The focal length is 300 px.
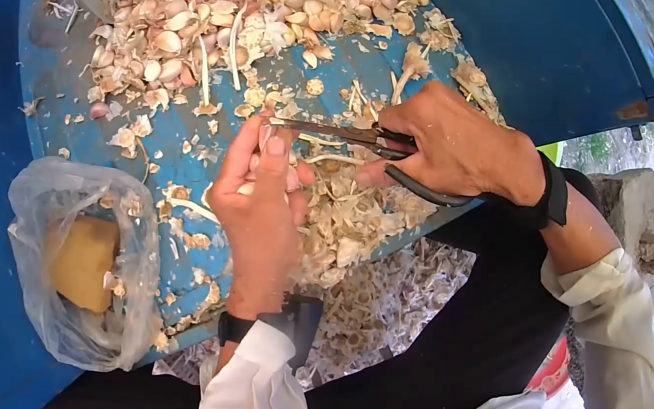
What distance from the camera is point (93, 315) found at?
0.243 metres

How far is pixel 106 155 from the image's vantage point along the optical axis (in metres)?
0.284

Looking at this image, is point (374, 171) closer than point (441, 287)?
Yes

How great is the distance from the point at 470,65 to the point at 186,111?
0.363 meters

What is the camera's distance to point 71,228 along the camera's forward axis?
9.31 inches

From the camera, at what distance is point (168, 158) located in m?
0.296

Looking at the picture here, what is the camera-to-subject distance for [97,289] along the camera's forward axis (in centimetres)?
24.2

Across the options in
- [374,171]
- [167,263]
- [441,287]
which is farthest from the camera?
[441,287]

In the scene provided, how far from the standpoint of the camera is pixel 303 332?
270 millimetres

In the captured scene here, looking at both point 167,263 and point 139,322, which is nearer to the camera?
point 139,322

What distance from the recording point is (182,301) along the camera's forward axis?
0.287 meters

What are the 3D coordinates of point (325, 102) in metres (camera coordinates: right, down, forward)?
(0.001, -0.113, 0.321)

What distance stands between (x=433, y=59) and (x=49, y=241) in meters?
0.489

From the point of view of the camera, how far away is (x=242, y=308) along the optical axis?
219 millimetres

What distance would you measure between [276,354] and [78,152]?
1.106ft

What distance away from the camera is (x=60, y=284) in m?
0.218

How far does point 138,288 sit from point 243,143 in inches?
7.24

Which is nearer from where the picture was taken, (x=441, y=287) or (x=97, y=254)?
(x=97, y=254)

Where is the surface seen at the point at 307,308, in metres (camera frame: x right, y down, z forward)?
(-0.017, 0.097, 0.270)

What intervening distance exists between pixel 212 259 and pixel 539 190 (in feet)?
1.018

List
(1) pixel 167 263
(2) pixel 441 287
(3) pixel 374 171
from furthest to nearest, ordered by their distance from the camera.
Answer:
(2) pixel 441 287 → (1) pixel 167 263 → (3) pixel 374 171

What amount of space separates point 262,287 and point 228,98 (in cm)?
21.2

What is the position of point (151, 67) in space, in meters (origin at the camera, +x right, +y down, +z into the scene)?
(-0.184, -0.159, 0.267)
